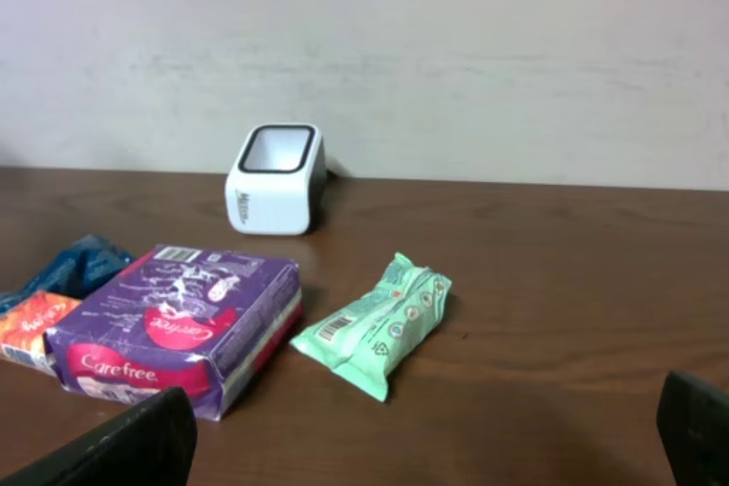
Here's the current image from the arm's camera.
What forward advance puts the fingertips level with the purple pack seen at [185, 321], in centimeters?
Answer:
~16.6 cm
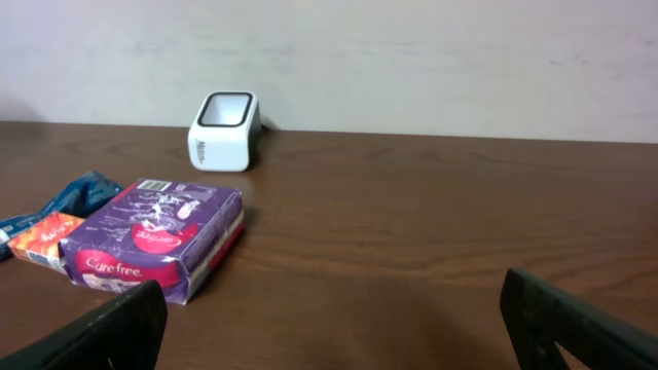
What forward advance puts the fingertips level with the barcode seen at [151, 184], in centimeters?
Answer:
~24.6 cm
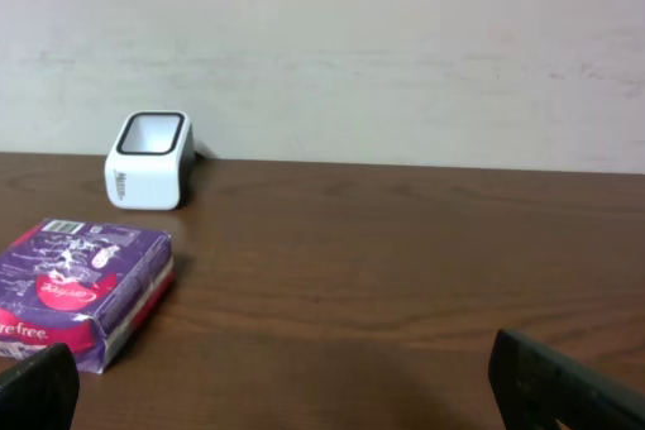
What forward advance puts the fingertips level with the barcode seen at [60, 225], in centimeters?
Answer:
~24.7 cm
